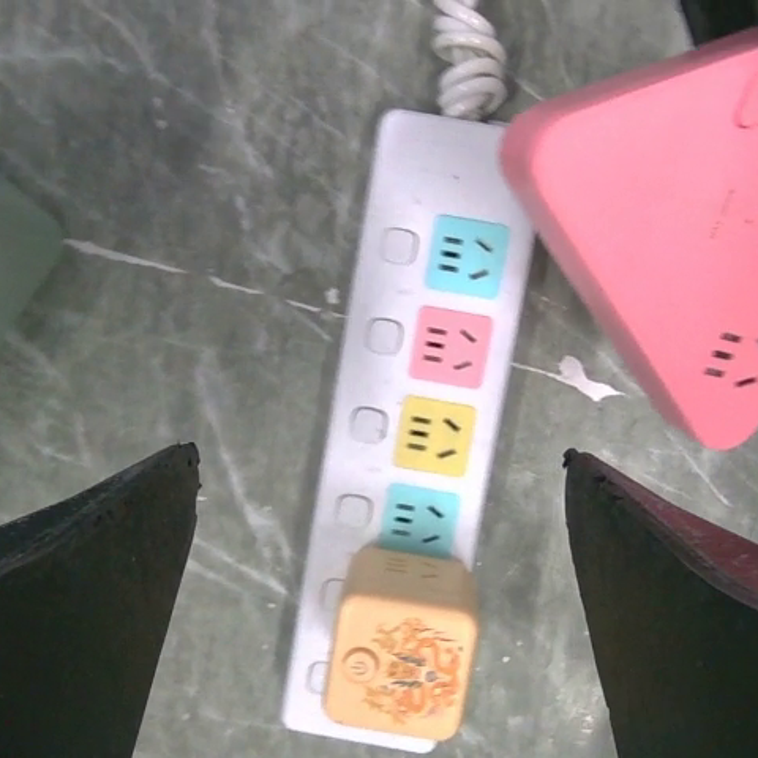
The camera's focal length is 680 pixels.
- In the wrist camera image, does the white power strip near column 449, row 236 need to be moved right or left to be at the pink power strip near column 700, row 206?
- Right
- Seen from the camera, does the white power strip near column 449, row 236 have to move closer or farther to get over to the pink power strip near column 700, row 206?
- Closer
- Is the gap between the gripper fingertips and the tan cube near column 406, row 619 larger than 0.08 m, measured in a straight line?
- Yes
